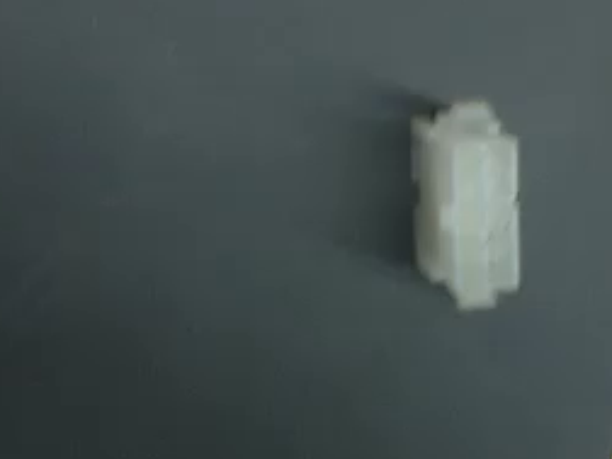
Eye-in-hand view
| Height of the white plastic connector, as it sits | 23 millimeters |
